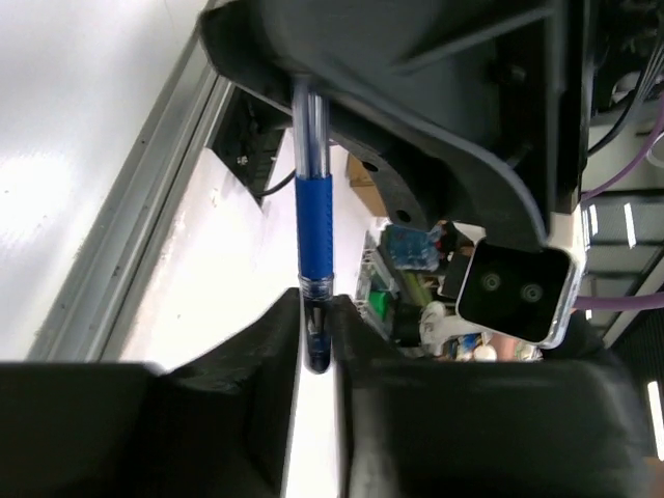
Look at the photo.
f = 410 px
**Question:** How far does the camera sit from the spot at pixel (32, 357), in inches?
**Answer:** Looks like 10.7 inches.

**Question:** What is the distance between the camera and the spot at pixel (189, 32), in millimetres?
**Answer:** The spot at pixel (189, 32) sits about 405 millimetres away.

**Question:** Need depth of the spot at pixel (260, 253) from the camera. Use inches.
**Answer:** Depth: 20.6 inches.

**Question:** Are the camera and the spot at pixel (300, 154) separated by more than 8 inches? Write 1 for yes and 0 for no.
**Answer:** 0

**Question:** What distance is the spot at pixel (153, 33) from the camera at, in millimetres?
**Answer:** Close to 362 millimetres.

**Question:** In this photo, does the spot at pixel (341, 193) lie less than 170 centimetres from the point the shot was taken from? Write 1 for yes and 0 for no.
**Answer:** 1

